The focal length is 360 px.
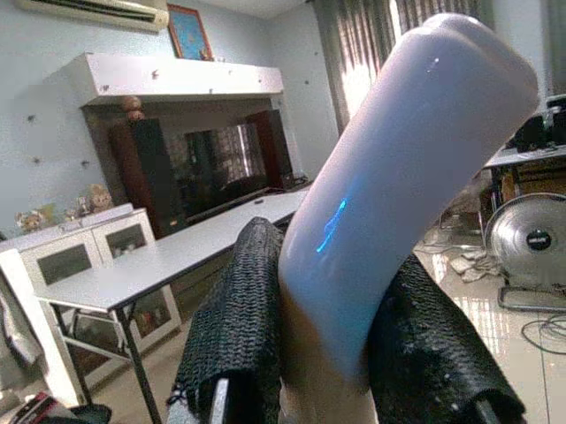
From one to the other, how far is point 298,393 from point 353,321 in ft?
0.06

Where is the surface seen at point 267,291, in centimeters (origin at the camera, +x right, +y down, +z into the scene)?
(-0.3, 1.5, 6.5)

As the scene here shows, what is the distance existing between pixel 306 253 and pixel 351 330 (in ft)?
0.06

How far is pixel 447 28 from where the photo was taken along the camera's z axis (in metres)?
0.06

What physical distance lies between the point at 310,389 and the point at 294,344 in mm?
11

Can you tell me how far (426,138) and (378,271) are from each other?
25mm

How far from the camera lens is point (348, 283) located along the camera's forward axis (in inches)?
2.57

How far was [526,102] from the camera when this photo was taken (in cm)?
6.4

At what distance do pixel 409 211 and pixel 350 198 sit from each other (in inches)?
0.41

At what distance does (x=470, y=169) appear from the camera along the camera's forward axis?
0.212ft

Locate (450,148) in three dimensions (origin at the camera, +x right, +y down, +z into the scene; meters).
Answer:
(0.029, -0.010, 0.062)

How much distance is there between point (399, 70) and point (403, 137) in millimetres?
13

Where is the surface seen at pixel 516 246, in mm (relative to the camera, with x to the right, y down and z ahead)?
(987, 162, 1504)

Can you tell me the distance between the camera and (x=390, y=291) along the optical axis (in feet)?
0.22

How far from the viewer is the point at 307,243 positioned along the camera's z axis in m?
0.07

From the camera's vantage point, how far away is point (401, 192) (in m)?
0.06

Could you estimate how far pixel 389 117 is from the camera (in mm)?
63

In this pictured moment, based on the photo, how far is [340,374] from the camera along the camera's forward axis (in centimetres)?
7.0
